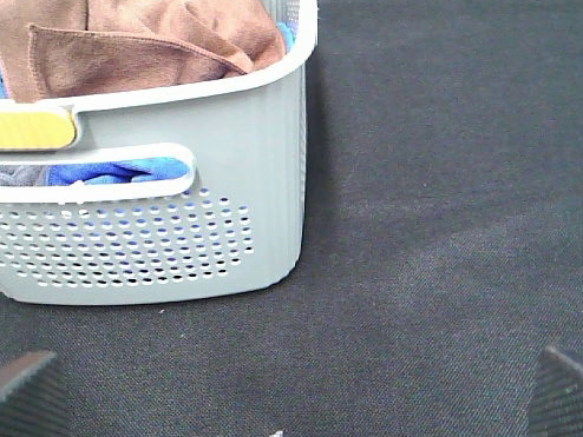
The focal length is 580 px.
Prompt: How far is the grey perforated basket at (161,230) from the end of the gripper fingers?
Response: about 25.8 centimeters

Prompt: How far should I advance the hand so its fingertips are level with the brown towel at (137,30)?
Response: about 40.6 centimeters

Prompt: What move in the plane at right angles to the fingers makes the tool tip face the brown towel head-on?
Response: 12.6 centimeters left, 6.3 centimeters up

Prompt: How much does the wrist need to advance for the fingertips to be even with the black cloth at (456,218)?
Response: about 34.6 centimeters

